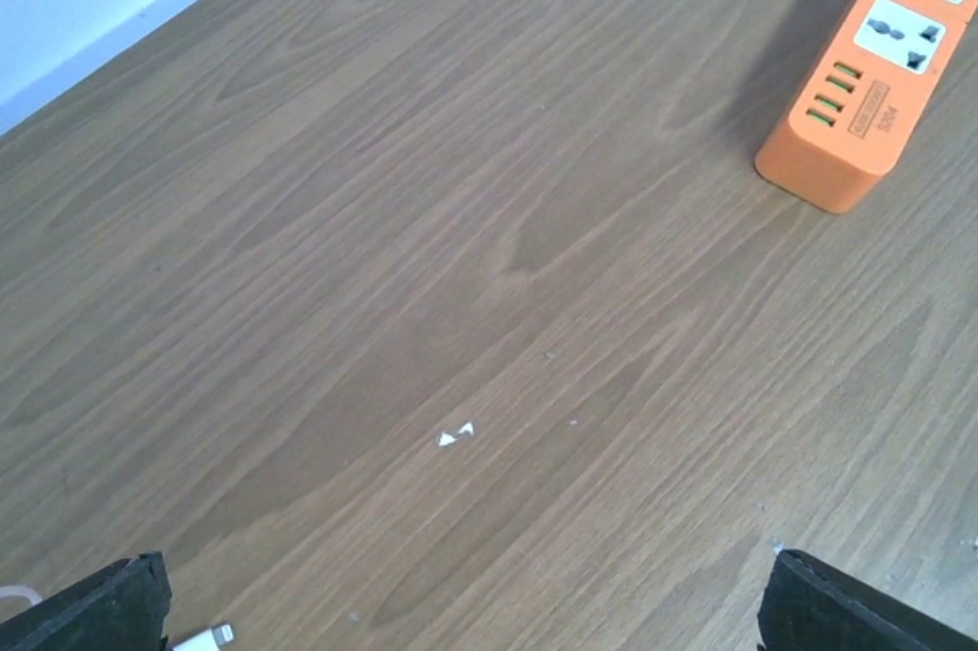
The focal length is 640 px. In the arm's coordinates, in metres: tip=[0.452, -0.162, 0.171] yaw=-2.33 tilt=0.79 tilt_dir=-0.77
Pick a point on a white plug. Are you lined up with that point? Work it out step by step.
White plug: pixel (200, 648)
Where the gripper would land if it went straight down: (460, 596)
Error right in the picture ≈ -0.095 m
Error up in the picture ≈ -0.017 m
Picture right, in the arm's axes = (cos(yaw), sin(yaw)) = (cos(-2.33), sin(-2.33)) = (-0.688, -0.725)
Picture up, in the arm's axes = (-sin(yaw), cos(yaw)) = (0.725, -0.688)
Move = error right × picture right + error up × picture up = -0.095 × (-0.688, -0.725) + (-0.017) × (0.725, -0.688) = (0.053, 0.081) m
Goal = tip + move = (0.452, -0.162) + (0.053, 0.081) = (0.505, -0.081) m
Distance to move = √(0.053² + 0.081²) = 0.097 m
Lined up (within 0.02 m)? 0.097 ≥ 0.02, so no
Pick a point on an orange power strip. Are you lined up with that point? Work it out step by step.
Orange power strip: pixel (853, 117)
Where the gripper would land if it went straight down: (460, 596)
Error right in the picture ≈ 0.173 m
Error up in the picture ≈ 0.192 m
Picture right, in the arm's axes = (cos(yaw), sin(yaw)) = (cos(-2.33), sin(-2.33)) = (-0.688, -0.725)
Picture up, in the arm's axes = (-sin(yaw), cos(yaw)) = (0.725, -0.688)
Move = error right × picture right + error up × picture up = 0.173 × (-0.688, -0.725) + 0.192 × (0.725, -0.688) = (0.020, -0.258) m
Goal = tip + move = (0.452, -0.162) + (0.020, -0.258) = (0.472, -0.420) m
Distance to move = √(0.020² + (-0.258)²) = 0.259 m
Lined up (within 0.02 m)? 0.259 ≥ 0.02, so no
